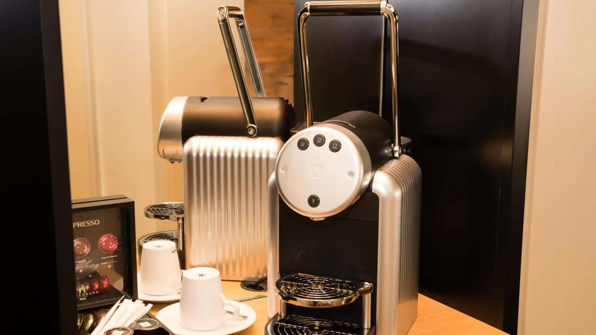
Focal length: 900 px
Could you estimate how far the coffee capsule display card near (x=100, y=253) is from the camera?
A) 25.2 inches
B) 47.3 inches
B
Can you tell how far the white sugar stick near (x=120, y=321) is from the camera?
A) 43.7 inches
B) 23.8 inches
A
Is the white saucer near (x=226, y=330) more than 26 inches from where the picture was taken?
A) Yes
B) No
A
Give me the range from the camera to the white espresso cup near (x=204, y=300).
A) 65.2 inches
B) 45.3 inches
C) 93.8 inches
D) 135.0 inches
B
how far away is the coffee capsule display card near (x=100, y=253) from the white saucer near (x=226, y=330)
A) 3.5 inches
B) 5.3 inches
C) 7.9 inches
D) 11.9 inches
C
More than 100 inches between the camera and the ribbed silver machine body near (x=390, y=250)?
A) Yes
B) No
B
Is the nespresso coffee machine near (x=343, y=231) at a shallower depth than the spot at pixel (x=33, y=123)?
A) Yes
B) No
B
how far away is the spot at pixel (x=466, y=284) from the camera in this shot
A) 22.8 inches
B) 33.3 inches
C) 48.6 inches
C
